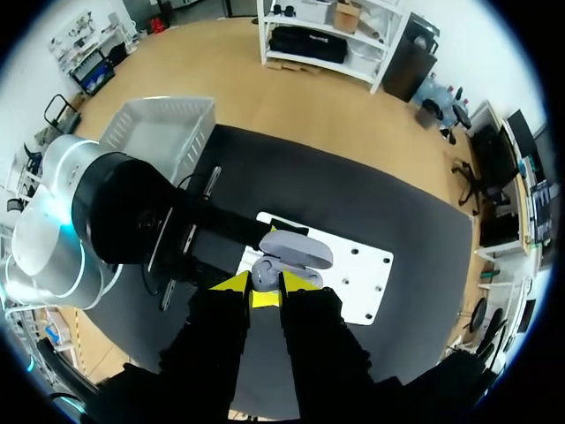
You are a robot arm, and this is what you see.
Query: checking depth order, the point at (252,61) or the point at (357,283) nearer the camera?
Result: the point at (357,283)
Query: How far does the camera sit from the point at (177,109)? Roughly is fine. Spell it out.
Result: fifteen inches
Query: dist the point at (252,61) to the point at (178,305)? Roughly is fine. Spell it out.
Result: eighty-four inches
